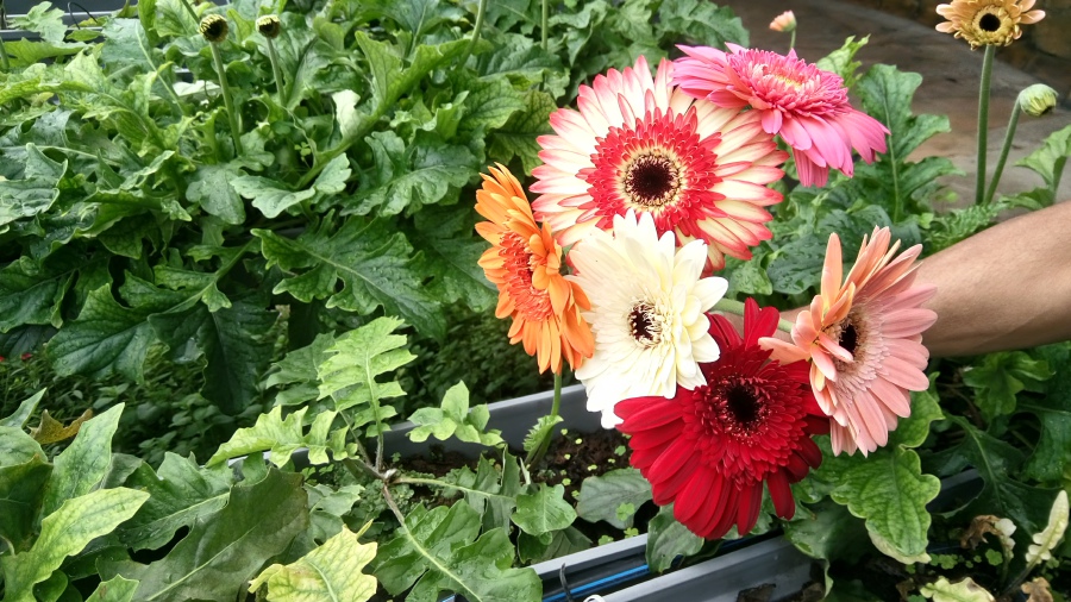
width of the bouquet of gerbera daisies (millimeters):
203
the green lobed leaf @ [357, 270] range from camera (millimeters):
714
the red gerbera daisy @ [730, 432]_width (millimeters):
98
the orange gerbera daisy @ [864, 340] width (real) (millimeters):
94
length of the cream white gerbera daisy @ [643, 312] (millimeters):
87
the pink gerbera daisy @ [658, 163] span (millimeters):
107
